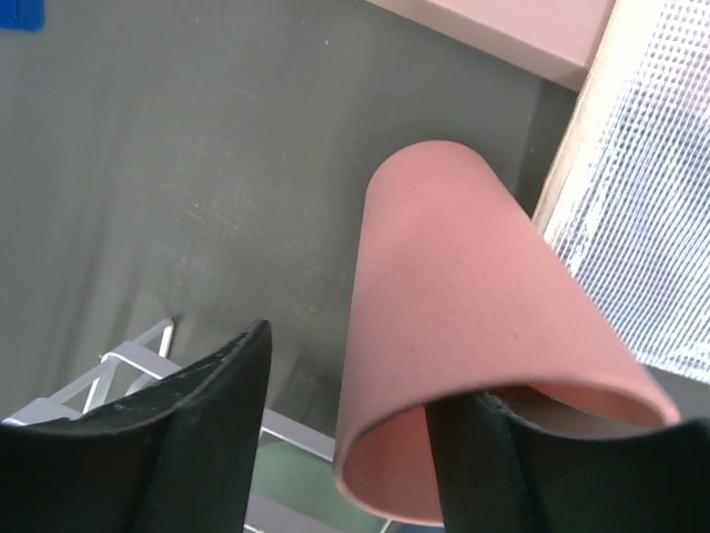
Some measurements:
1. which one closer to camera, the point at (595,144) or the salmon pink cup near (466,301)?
The salmon pink cup near (466,301).
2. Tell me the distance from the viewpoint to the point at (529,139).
20.5 cm.
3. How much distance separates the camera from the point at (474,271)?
11.0 cm.
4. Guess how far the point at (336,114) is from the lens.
21.2 cm.
